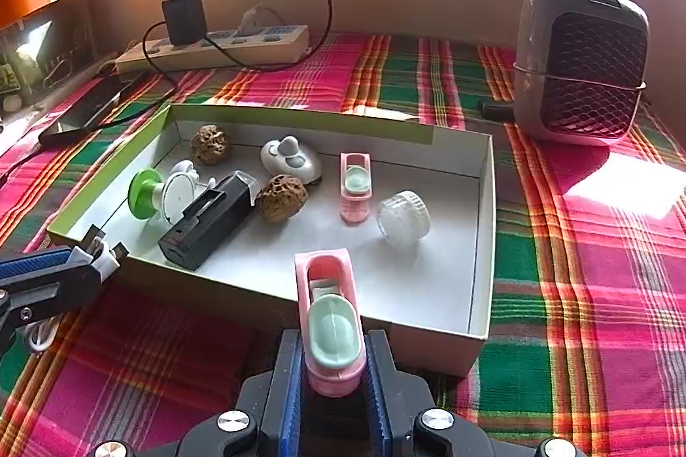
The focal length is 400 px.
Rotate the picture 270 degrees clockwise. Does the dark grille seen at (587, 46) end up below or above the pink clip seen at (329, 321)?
Above.
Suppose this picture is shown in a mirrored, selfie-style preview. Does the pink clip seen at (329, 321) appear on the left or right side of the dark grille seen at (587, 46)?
Right.
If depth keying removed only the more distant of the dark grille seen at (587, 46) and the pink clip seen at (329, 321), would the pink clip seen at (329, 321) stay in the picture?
Yes.
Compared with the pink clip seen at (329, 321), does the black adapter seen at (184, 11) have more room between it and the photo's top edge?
No.
